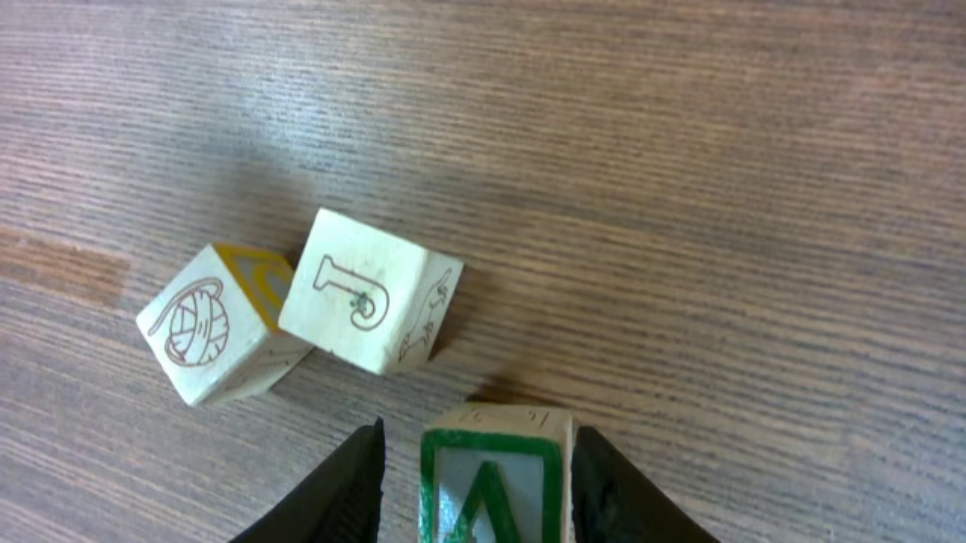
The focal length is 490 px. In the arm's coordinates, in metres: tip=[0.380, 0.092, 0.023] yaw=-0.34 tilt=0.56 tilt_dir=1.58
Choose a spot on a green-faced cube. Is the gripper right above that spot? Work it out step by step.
Green-faced cube: pixel (494, 484)
Going straight down, the gripper lands at: (477, 450)
Error right in the picture: about 0.005 m
Error up in the picture: about -0.005 m
Picture right, in the arm's axes = (cos(yaw), sin(yaw)) = (cos(-0.34), sin(-0.34)) = (0.943, -0.333)
Picture up, in the arm's axes = (-sin(yaw), cos(yaw)) = (0.333, 0.943)
Move = error right * picture right + error up * picture up = 0.005 * (0.943, -0.333) + (-0.005) * (0.333, 0.943) = (0.003, -0.006) m
New position = tip + move = (0.380, 0.092) + (0.003, -0.006) = (0.383, 0.086) m
Length of the move = sqrt(0.003^2 + (-0.006)^2) = 0.007 m
Lined up (within 0.02 m)? 0.007 < 0.02, so yes
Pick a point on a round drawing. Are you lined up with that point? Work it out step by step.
Round drawing: pixel (199, 317)
Going straight down, the gripper lands at: (477, 450)
Error right in the picture: about -0.070 m
Error up in the picture: about 0.025 m
Picture right, in the arm's axes = (cos(yaw), sin(yaw)) = (cos(-0.34), sin(-0.34)) = (0.943, -0.333)
Picture up, in the arm's axes = (-sin(yaw), cos(yaw)) = (0.333, 0.943)
Move = error right * picture right + error up * picture up = -0.070 * (0.943, -0.333) + 0.025 * (0.333, 0.943) = (-0.058, 0.047) m
New position = tip + move = (0.380, 0.092) + (-0.058, 0.047) = (0.322, 0.139) m
Length of the move = sqrt((-0.058)^2 + 0.047^2) = 0.075 m
Lined up (within 0.02 m)? 0.075 >= 0.02, so no
